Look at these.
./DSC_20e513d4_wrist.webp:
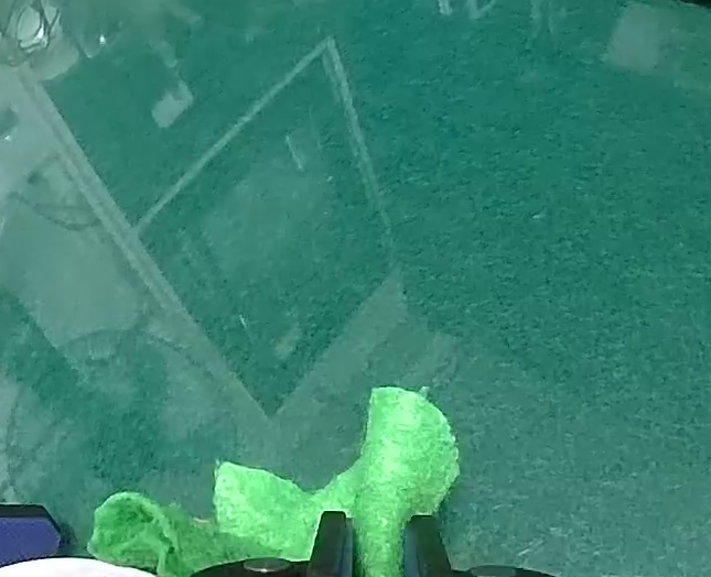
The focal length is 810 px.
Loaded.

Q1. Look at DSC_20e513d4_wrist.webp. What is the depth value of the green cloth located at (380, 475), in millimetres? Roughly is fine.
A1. around 145 millimetres

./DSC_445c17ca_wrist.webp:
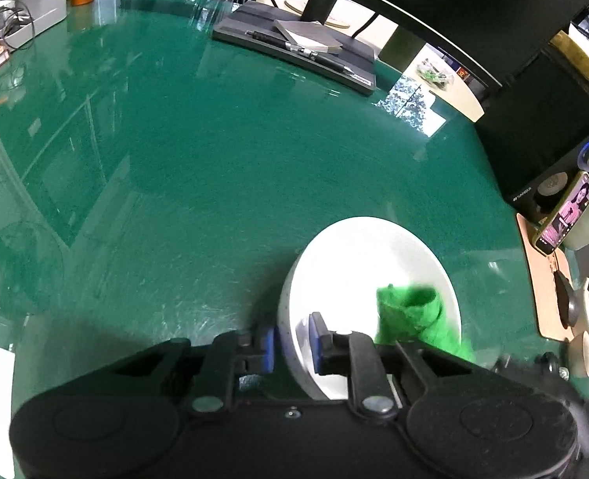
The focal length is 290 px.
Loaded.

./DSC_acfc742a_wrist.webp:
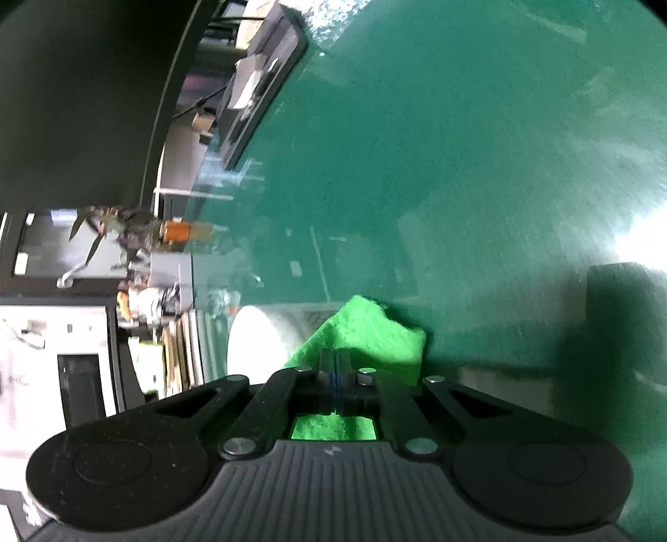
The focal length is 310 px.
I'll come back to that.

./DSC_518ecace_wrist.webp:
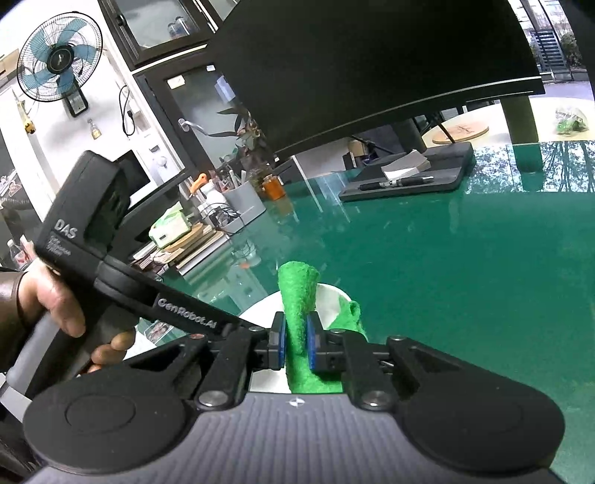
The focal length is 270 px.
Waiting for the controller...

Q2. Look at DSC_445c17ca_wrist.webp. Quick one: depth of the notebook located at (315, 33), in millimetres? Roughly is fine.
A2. around 329 millimetres

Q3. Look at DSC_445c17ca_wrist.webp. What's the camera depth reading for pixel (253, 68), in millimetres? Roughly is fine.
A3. around 279 millimetres

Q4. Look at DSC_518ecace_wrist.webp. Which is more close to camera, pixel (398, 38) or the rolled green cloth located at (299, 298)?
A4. the rolled green cloth located at (299, 298)

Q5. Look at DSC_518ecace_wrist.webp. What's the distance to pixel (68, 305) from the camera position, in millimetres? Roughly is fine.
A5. around 112 millimetres

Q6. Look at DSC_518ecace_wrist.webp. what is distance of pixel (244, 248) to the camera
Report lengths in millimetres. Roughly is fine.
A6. around 528 millimetres

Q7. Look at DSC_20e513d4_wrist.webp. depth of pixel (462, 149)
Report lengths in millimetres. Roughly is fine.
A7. around 253 millimetres

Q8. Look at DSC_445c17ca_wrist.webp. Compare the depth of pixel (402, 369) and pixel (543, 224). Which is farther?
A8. pixel (543, 224)

